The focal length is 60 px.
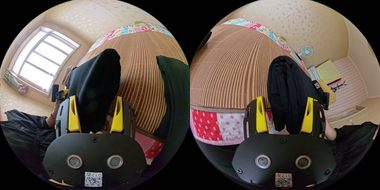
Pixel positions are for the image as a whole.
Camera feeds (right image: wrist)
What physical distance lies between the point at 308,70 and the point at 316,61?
0.58 meters

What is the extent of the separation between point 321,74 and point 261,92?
113.48 inches

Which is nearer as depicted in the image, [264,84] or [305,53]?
[264,84]

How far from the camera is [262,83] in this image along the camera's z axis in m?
0.24

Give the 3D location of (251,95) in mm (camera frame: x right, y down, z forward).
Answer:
(-124, -9, 181)

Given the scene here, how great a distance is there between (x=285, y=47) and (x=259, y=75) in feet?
3.97

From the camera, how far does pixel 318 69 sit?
2.27 m

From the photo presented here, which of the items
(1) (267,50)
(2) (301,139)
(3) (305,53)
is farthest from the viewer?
(3) (305,53)

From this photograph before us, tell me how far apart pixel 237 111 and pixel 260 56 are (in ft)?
1.08

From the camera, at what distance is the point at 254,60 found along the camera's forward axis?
0.23 m

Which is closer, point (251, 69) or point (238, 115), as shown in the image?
point (238, 115)

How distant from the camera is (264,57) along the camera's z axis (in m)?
0.31

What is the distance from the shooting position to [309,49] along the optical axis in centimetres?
119.5

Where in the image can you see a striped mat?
[229,69]

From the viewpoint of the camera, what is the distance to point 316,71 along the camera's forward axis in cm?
222.4

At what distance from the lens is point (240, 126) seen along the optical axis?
0.419ft

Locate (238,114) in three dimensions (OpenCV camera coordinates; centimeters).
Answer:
(-14.2, 5.2, 13.0)

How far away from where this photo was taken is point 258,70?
240 millimetres
